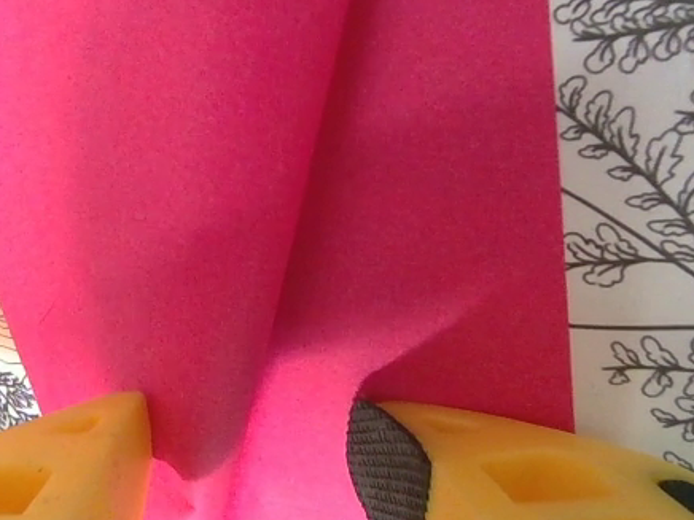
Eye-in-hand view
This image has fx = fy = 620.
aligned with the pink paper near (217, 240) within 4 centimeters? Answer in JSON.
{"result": true}

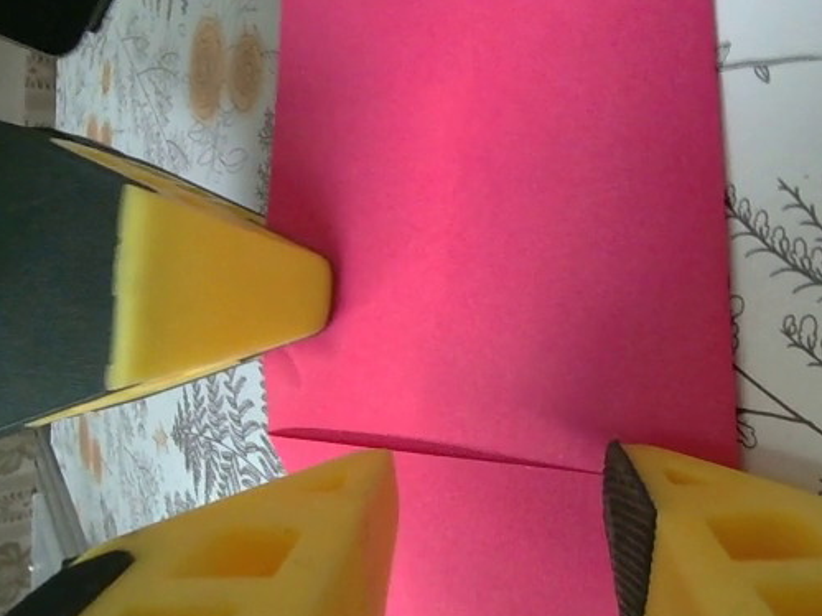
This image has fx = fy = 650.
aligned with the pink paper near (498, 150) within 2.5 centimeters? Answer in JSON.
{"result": false}

